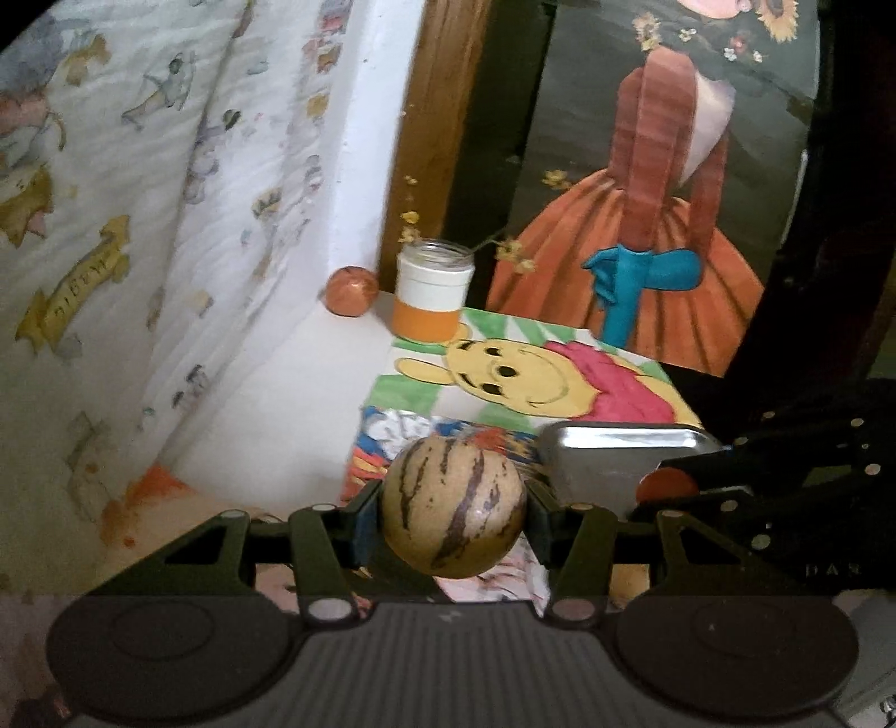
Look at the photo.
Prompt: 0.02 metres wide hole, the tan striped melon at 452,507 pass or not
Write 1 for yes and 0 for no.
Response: 0

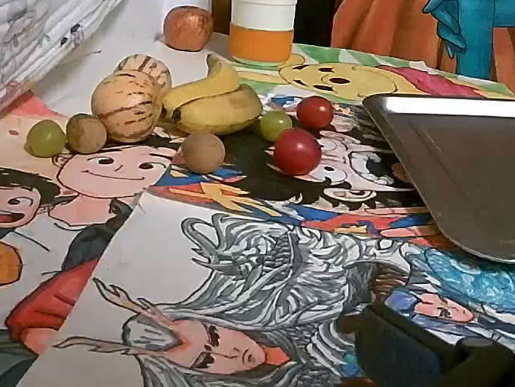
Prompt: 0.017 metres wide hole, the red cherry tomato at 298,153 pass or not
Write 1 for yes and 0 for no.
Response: 0

